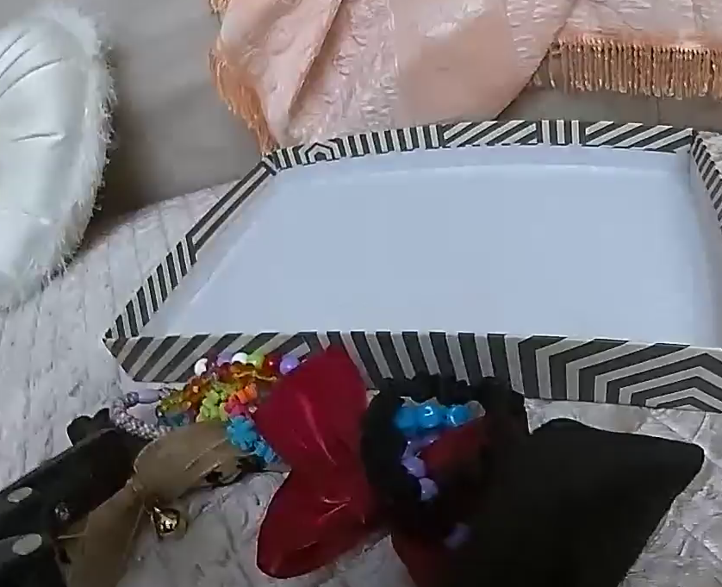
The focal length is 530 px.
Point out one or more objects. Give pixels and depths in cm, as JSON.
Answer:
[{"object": "black scrunchie", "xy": [391, 434], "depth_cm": 17.5}, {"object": "red fabric bow", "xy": [314, 477], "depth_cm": 18.7}]

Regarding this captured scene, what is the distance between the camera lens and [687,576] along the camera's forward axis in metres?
0.13

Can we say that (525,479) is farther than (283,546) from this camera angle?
No

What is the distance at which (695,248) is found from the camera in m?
0.26

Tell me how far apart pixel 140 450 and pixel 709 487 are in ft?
0.77

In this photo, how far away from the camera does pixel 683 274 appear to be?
9.48 inches

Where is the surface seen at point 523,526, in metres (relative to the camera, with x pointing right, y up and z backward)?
(0.043, -0.061, -0.127)

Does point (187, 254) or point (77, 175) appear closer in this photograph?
point (187, 254)

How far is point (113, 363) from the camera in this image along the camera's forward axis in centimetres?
34.2

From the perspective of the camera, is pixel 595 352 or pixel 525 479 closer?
pixel 525 479

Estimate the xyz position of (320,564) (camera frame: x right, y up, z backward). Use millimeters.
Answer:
(-17, -92, -169)

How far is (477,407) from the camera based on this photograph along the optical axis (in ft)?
0.58

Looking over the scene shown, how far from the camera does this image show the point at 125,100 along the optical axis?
589 mm

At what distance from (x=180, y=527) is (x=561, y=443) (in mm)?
164

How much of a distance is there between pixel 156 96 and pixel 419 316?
498mm

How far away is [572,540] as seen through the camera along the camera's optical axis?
12.0cm

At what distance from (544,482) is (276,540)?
9.9cm

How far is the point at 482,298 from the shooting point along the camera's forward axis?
0.865ft
